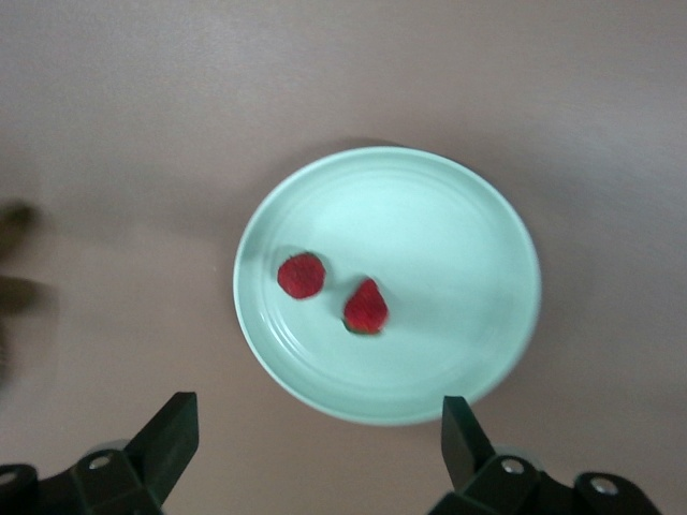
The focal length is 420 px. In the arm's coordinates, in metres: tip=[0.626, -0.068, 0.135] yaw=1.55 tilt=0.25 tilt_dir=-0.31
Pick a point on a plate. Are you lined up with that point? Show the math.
Plate: at (450, 215)
Going straight down, the gripper lands at: (345, 287)
Error right in the picture: about 0.069 m
Error up in the picture: about 0.052 m
Picture right, in the arm's axes = (cos(yaw), sin(yaw)) = (cos(1.55), sin(1.55)) = (0.021, 1.000)
Picture up, in the arm's axes = (-sin(yaw), cos(yaw)) = (-1.000, 0.021)
Move = error right * picture right + error up * picture up = 0.069 * (0.021, 1.000) + 0.052 * (-1.000, 0.021) = (-0.051, 0.070) m
New position = tip + move = (0.626, -0.068) + (-0.051, 0.070) = (0.575, 0.002) m
Length of the move = sqrt((-0.051)^2 + 0.070^2) = 0.087 m
Lined up (within 0.02 m)? 0.087 >= 0.02, so no
